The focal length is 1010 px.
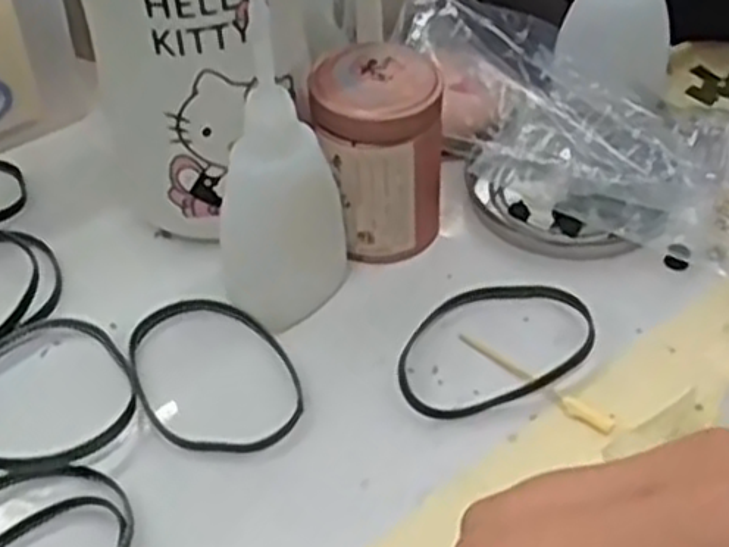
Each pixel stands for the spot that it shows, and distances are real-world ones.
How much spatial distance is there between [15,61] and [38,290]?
10.8 centimetres

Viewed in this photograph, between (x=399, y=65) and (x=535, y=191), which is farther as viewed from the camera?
(x=535, y=191)

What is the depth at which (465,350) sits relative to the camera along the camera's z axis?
13.06 inches

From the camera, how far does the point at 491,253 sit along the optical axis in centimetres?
36.6

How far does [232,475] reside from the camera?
29.9cm

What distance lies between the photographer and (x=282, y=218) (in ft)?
1.048

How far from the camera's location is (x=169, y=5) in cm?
30.2

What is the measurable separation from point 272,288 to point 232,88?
6.6cm

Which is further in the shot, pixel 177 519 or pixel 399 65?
pixel 399 65

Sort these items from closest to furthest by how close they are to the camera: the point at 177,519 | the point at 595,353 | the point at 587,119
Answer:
the point at 177,519
the point at 595,353
the point at 587,119

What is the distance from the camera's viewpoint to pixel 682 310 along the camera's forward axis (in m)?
0.336

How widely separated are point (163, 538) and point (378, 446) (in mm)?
67

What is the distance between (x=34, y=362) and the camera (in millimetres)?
333

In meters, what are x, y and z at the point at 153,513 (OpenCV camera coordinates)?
(-0.060, 0.069, 0.289)

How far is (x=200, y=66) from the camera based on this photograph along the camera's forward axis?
319mm

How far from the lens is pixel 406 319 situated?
344 millimetres

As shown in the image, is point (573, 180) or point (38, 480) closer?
point (38, 480)

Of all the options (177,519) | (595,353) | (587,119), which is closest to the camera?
(177,519)

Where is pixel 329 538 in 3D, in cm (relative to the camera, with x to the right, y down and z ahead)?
(-1.0, 7.5, 28.3)

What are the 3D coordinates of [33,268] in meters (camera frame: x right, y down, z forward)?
(-0.117, -0.002, 0.358)

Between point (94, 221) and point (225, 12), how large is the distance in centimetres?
11.4

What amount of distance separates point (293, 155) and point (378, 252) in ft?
0.199

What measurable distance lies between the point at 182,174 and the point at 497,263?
4.53 inches
